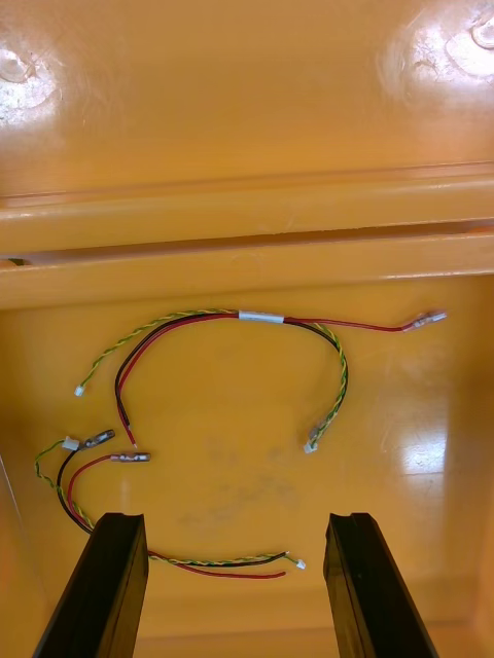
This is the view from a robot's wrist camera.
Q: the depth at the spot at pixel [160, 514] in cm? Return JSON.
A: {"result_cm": 25.3}
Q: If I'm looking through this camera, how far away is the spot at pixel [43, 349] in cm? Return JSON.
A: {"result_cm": 21.6}
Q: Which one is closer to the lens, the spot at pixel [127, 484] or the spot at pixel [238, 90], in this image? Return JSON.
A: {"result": "spot at pixel [238, 90]"}
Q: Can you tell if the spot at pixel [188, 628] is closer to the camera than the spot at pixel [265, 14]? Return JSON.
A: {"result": false}
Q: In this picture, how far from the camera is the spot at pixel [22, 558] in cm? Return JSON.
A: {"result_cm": 25.7}
